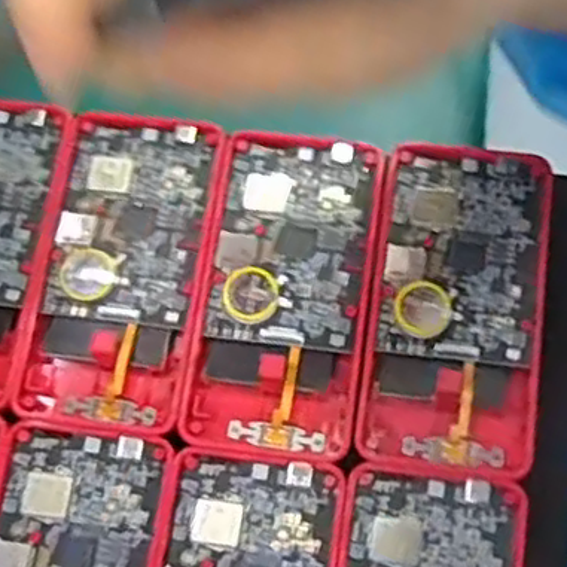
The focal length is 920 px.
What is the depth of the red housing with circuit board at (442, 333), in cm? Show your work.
Edges: (478, 148), (442, 468)
Physical span ≈ 11.8 cm
Span in the image = √((478 − 442)² + (468 − 148)²) = 322 px
Distance from the camera = focal length × physical span / span in the image = 920 × 11.8 / 322 = 33.7 cm
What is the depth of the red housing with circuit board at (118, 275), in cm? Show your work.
Edges: (142, 118), (92, 425)
Physical span ≈ 11.8 cm
Span in the image = √((142 − 92)² + (425 − 118)²) = 311 px
Distance from the camera = focal length × physical span / span in the image = 920 × 11.8 / 311 = 34.9 cm
